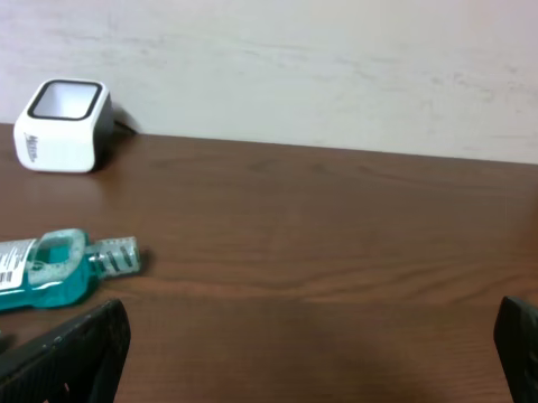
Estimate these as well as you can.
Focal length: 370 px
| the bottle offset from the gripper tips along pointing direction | 14.4 cm |
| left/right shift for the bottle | Left: 19.4 cm |
